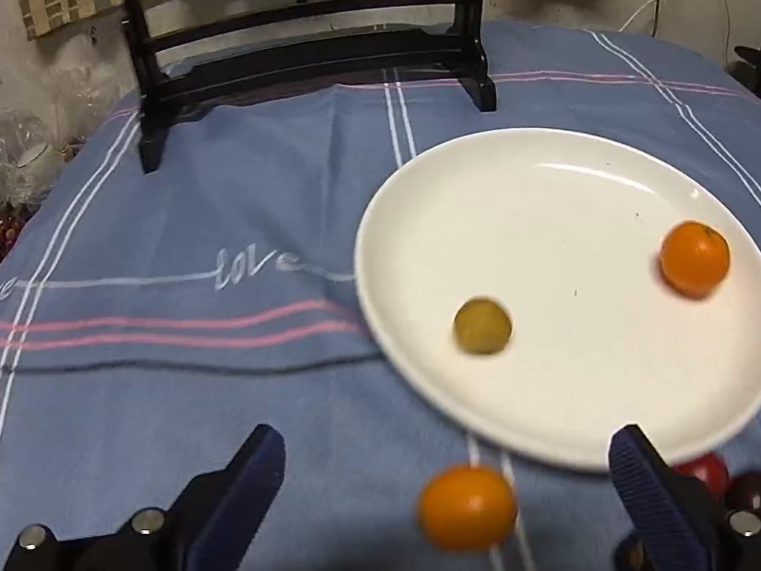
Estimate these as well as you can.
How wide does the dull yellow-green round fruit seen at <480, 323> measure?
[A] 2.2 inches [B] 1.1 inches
B
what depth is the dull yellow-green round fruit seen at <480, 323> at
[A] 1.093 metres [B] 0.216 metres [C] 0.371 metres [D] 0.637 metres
B
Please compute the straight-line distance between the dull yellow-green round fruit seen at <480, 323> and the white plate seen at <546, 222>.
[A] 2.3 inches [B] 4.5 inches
B
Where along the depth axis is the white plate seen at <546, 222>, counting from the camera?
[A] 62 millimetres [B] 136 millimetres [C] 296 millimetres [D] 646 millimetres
C
